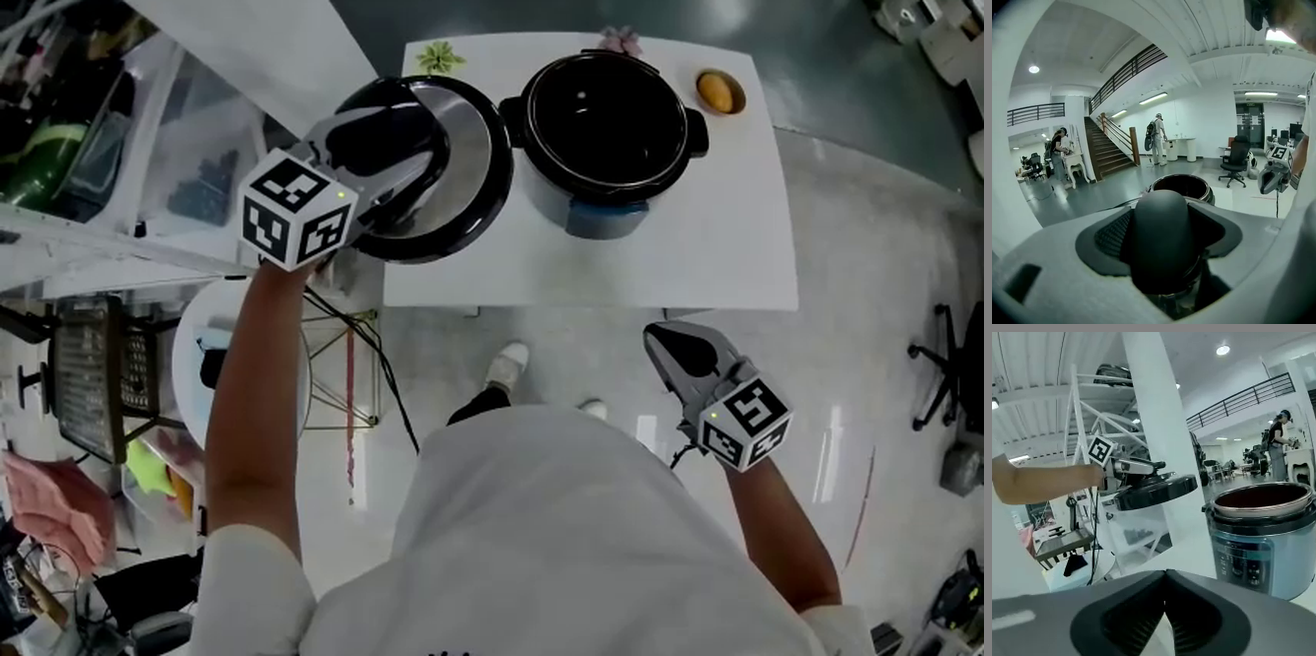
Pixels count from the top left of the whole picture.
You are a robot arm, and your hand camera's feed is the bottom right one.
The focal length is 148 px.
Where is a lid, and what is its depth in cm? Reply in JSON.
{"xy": [1146, 490], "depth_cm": 32.6}
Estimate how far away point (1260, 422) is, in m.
5.415
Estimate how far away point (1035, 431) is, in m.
2.711
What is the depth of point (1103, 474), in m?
0.397
